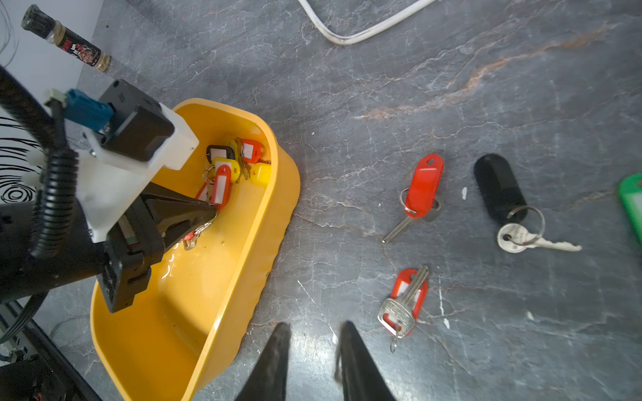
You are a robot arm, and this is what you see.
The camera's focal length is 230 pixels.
Input: Which side, right or left, should the arm veer to avoid clipping the black-tagged key located at (498, 185)?
Output: Left
Input: To drag the black-tagged key located at (498, 185) toward the centre of the photo, which way should it be pulled, left or right?
Output: Left
